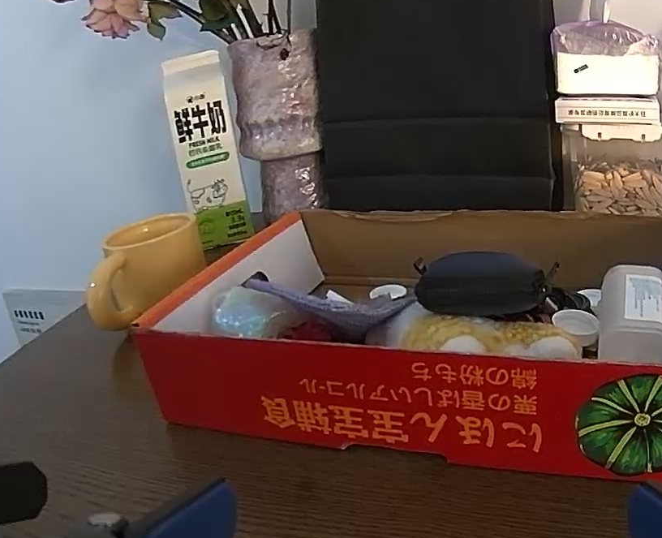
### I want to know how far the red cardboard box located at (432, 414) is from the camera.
288 mm

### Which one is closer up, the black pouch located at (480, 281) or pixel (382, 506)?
pixel (382, 506)

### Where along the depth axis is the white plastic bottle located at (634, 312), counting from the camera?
285 mm

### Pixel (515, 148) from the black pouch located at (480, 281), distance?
308 mm

